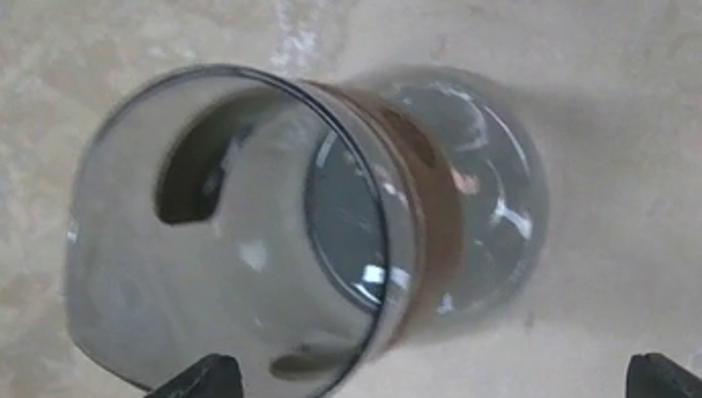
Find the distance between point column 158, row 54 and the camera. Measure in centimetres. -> 33.2 centimetres.
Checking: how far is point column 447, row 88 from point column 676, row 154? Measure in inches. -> 3.0 inches.
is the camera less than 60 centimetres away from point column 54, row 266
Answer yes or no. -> Yes.
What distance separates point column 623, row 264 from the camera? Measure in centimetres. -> 27.4 centimetres.
